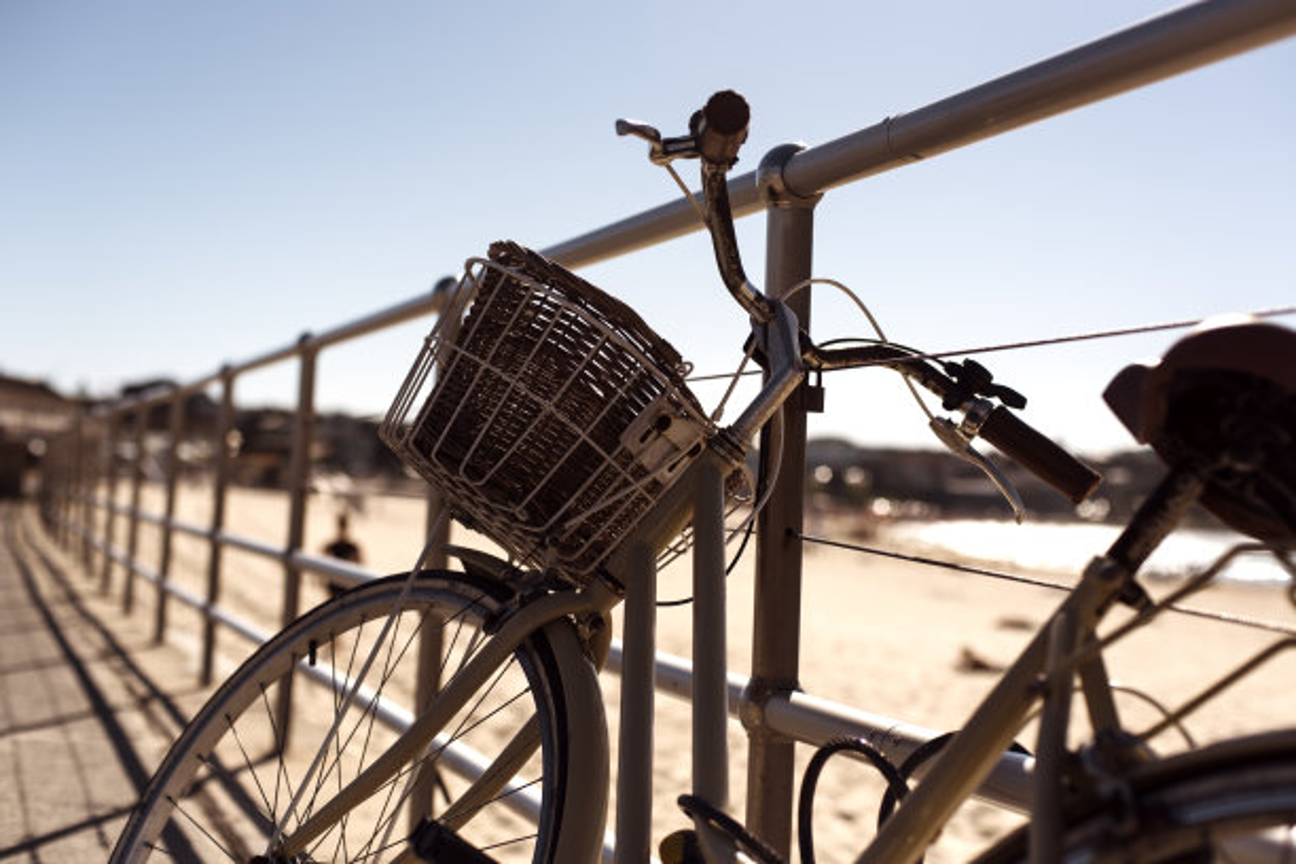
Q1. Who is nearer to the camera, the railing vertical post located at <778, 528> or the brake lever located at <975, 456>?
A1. The brake lever is in front.

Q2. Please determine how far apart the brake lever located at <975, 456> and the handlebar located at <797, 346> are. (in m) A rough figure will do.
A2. Straight line: 0.2 metres.

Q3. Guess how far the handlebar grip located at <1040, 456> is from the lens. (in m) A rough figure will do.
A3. The handlebar grip located at <1040, 456> sits about 1.4 metres away.

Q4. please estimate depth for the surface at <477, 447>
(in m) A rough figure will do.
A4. That's 1.5 metres.

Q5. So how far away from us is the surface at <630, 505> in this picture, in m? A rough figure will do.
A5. Looks like 1.5 metres.

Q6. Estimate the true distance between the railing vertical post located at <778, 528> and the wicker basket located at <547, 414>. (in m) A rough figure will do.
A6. Looks like 0.4 metres.

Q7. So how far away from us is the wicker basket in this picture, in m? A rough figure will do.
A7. The wicker basket sits about 1.4 metres away.

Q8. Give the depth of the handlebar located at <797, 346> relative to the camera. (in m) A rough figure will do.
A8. Maybe 1.4 metres.

